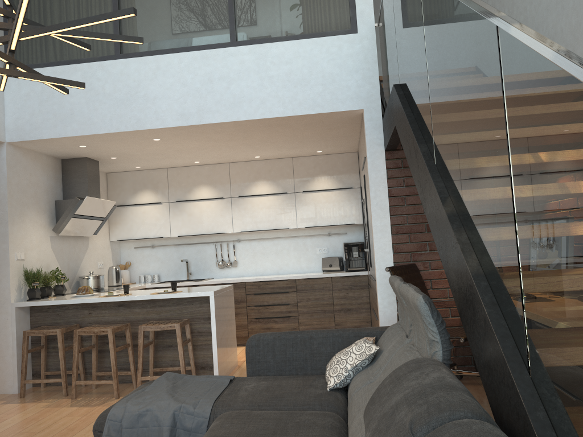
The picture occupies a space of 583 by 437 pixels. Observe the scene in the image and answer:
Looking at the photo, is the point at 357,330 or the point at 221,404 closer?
the point at 221,404

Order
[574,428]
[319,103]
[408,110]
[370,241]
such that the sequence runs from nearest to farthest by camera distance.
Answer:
[574,428] < [408,110] < [319,103] < [370,241]

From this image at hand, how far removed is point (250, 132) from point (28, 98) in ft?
7.11

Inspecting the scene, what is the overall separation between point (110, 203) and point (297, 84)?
293cm

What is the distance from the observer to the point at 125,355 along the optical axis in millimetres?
4887

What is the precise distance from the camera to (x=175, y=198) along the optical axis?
684 centimetres

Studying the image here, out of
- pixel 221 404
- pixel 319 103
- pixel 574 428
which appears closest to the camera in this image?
pixel 574 428

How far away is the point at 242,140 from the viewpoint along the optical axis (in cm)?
548

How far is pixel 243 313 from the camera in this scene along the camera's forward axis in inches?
251

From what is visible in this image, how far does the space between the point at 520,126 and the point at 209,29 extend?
13.5ft

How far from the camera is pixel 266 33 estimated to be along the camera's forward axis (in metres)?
4.73

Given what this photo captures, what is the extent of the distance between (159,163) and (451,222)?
519cm

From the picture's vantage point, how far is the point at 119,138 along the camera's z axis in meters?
5.04

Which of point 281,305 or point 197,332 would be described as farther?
point 281,305

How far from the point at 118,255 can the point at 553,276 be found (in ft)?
22.2

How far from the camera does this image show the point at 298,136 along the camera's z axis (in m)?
5.47

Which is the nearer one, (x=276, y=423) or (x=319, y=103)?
(x=276, y=423)

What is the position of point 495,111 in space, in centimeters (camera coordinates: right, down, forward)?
(58, -30, 143)

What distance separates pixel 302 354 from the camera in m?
3.19

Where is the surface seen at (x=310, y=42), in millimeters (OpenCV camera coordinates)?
(170, -1616, 4629)

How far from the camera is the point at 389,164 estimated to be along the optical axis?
14.7 feet

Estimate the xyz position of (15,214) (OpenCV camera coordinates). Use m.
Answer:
(-2.72, -0.04, 4.96)

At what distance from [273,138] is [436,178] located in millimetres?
3418
